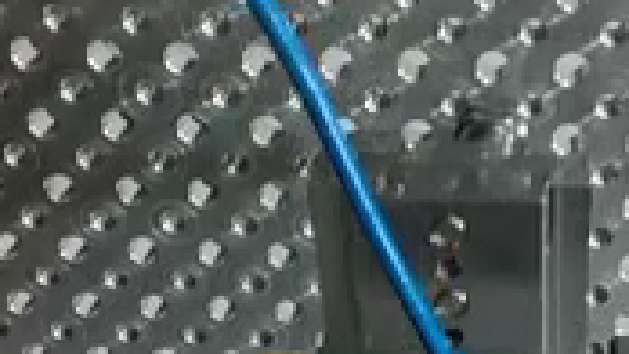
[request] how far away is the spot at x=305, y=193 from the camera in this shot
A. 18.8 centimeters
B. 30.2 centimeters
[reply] B
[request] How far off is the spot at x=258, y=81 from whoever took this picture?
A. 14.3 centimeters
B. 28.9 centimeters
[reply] B
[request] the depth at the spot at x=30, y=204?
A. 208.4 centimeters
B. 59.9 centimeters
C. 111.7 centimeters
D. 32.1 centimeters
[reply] D
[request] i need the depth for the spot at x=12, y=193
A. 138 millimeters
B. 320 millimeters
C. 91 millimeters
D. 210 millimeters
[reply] B
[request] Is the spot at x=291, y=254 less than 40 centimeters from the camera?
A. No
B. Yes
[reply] B
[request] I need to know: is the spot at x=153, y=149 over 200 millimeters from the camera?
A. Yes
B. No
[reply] A
